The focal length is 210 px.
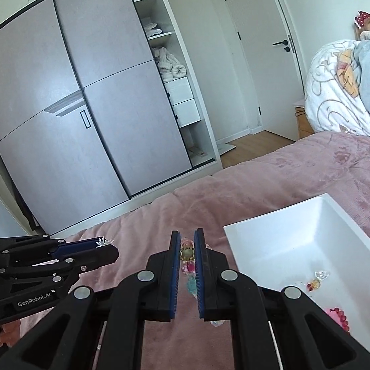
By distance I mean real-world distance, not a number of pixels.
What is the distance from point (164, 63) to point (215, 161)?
97.6cm

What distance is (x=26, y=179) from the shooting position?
53.04 inches

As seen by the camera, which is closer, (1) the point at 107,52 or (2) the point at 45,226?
(1) the point at 107,52

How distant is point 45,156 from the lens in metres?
1.344

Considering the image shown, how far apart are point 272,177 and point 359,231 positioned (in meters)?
0.290

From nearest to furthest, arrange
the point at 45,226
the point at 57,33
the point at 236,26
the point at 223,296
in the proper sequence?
the point at 223,296, the point at 57,33, the point at 45,226, the point at 236,26

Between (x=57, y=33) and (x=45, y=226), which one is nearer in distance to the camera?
(x=57, y=33)

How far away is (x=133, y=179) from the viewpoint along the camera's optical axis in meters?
1.677

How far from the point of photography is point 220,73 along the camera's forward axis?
2.061 metres

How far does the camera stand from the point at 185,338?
9.49 inches

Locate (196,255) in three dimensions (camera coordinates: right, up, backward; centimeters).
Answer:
(0.6, -3.4, -9.6)

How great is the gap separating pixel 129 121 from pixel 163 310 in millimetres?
1575

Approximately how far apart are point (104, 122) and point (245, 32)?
1.746 meters

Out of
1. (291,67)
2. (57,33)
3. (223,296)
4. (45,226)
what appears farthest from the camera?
(45,226)

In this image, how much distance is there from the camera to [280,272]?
293 mm

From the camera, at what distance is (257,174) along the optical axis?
50.1 centimetres

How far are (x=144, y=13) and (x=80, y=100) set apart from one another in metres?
1.103

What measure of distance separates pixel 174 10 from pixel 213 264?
2467 millimetres

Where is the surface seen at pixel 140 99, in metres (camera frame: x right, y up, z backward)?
(-0.342, 0.653, -1.447)

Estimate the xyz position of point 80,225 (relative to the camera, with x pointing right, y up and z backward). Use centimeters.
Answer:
(-94.1, -36.1, -164.4)

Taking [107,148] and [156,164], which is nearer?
[107,148]

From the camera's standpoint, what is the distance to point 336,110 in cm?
55.6

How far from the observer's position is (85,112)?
1.331m
